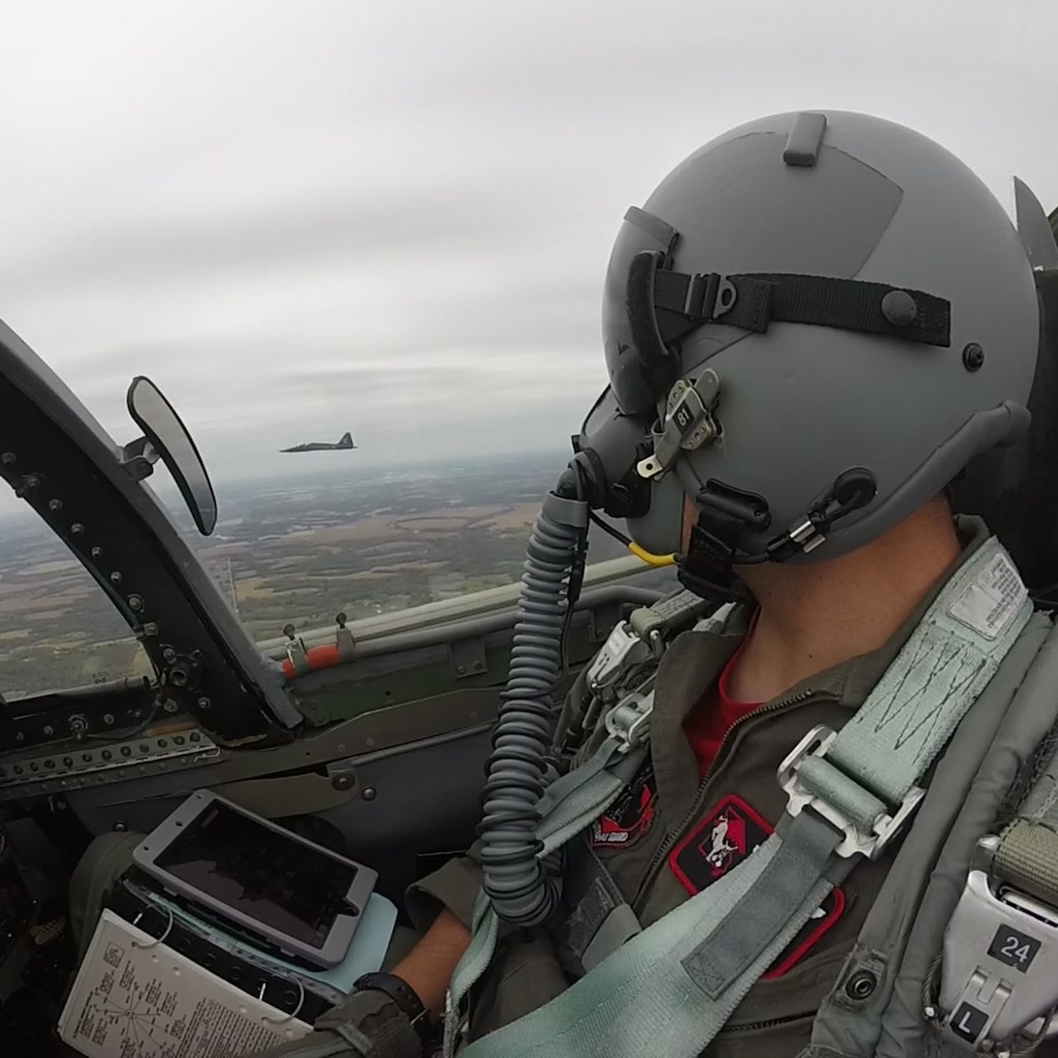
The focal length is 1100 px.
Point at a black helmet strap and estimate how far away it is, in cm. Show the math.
Position in the image: (797, 305)
Edge pixels: (653, 296), (949, 313)
Size in pixels = √((949 - 653)² + (313 - 296)²) = 296 px
Real size ≈ 16.7 cm
Depth = focal length · real size / size in pixels = 1100 · 16.7 / 296 = 62.1 cm
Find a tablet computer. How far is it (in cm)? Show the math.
Position in the image: (258, 877)
Edge pixels: (154, 829), (357, 922)
Size in pixels = √((357 - 154)² + (922 - 829)²) = 223 px
Real size ≈ 20.6 cm
Depth = focal length · real size / size in pixels = 1100 · 20.6 / 223 = 101.6 cm
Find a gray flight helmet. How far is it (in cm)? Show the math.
Position in the image: (814, 336)
Edge pixels: (636, 539), (962, 166)
Size in pixels = √((962 - 636)² + (539 - 166)²) = 495 px
Real size ≈ 28.4 cm
Depth = focal length · real size / size in pixels = 1100 · 28.4 / 495 = 63.1 cm
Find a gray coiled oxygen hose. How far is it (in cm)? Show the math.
Position in the image: (529, 714)
Edge pixels: (503, 921), (571, 468)
Size in pixels = √((571 - 503)² + (921 - 468)²) = 458 px
Real size ≈ 32.7 cm
Depth = focal length · real size / size in pixels = 1100 · 32.7 / 458 = 78.5 cm
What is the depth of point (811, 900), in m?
0.609
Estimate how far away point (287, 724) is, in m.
1.179
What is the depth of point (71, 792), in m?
1.196
